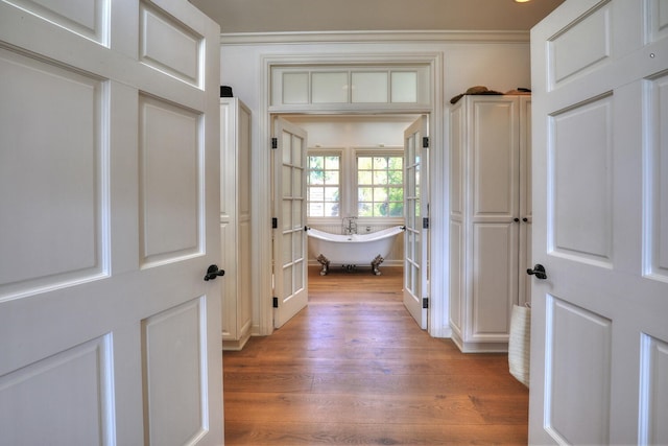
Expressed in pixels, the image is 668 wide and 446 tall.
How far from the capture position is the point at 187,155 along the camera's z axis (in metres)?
1.14

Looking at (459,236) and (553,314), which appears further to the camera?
(459,236)

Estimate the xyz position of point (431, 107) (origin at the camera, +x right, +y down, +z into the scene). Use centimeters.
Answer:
(82, -98, 268)

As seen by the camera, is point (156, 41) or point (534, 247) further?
point (534, 247)

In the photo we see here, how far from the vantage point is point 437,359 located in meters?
2.28

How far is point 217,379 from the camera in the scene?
1301mm

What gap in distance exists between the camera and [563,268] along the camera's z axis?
3.77 feet

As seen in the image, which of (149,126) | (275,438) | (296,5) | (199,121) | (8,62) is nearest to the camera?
(8,62)

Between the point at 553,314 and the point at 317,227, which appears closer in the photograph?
the point at 553,314

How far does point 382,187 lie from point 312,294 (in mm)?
2629

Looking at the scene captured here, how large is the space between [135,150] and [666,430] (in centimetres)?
162

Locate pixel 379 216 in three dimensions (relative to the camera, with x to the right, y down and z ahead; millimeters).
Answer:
(825, -114, 5773)

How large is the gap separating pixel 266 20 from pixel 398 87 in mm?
1186

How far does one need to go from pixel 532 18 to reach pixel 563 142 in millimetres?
1949

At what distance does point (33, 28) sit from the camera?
68 cm

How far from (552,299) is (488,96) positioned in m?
1.70

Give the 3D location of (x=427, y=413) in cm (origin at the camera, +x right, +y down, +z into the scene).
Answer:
(49, 100, 167)

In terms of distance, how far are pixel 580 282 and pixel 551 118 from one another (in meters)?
0.61

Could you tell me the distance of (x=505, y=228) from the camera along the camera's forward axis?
93.9 inches

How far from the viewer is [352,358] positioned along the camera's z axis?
2281 mm

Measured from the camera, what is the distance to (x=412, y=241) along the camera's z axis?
3.20m

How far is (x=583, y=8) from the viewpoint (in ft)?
3.44

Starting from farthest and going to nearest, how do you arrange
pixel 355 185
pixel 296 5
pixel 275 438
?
pixel 355 185, pixel 296 5, pixel 275 438
